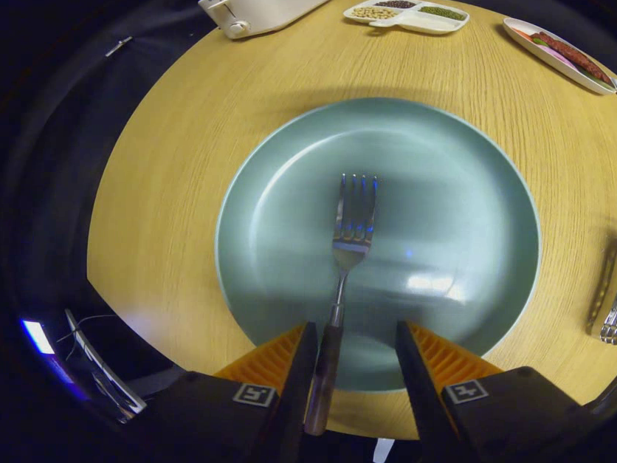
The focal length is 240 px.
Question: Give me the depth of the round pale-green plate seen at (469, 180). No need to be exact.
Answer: About 13 centimetres.

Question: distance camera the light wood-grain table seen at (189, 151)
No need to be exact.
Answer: About 22 centimetres.

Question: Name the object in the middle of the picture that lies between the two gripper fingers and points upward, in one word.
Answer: Fork

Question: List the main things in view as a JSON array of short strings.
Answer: ["fork", "pale green round plate", "wood-grain table", "divided white dish", "white dish with food", "white object at the top left edge", "shiny object at the right edge", "black and orange gripper fingers"]

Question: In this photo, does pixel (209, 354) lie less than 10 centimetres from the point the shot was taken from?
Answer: No.

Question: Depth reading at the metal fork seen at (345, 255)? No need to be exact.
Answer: About 14 centimetres.

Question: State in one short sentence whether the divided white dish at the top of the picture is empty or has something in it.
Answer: The divided white dish has something in its compartments.

